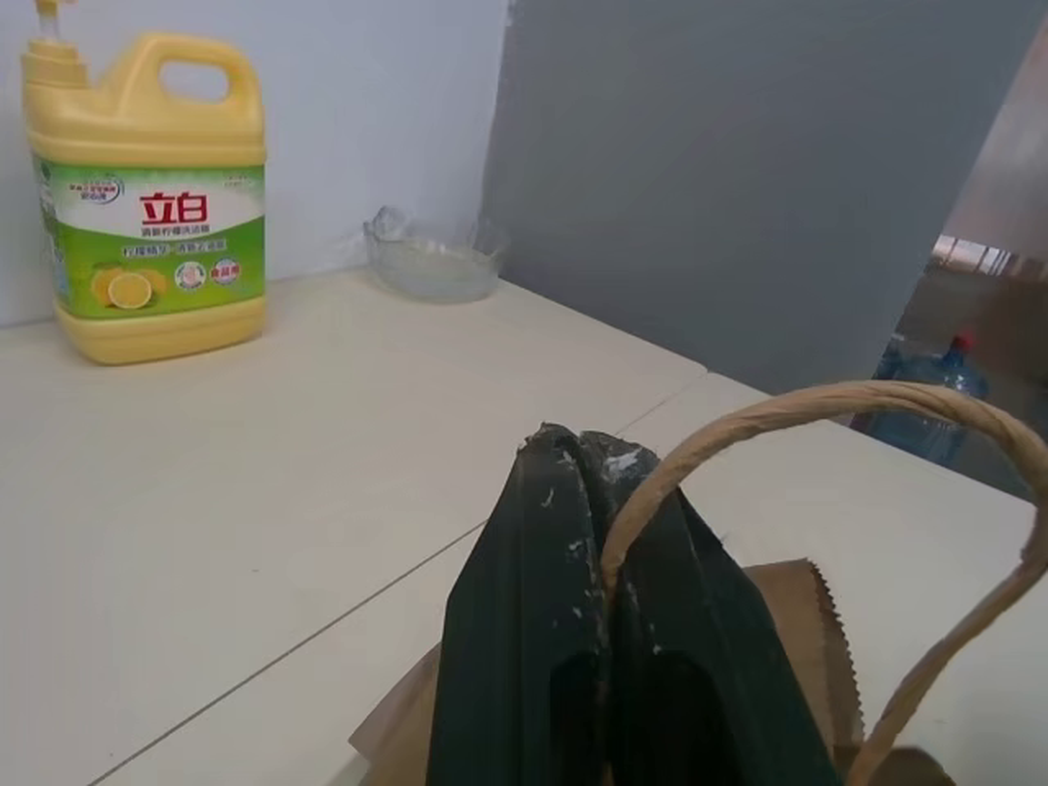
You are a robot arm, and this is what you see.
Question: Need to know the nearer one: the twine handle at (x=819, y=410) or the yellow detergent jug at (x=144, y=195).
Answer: Going with the twine handle.

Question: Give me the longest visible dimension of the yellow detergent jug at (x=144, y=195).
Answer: I'd put the yellow detergent jug at (x=144, y=195) at 21.7 centimeters.

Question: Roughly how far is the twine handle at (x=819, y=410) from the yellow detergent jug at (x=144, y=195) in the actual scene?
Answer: My estimate is 47.3 centimeters.

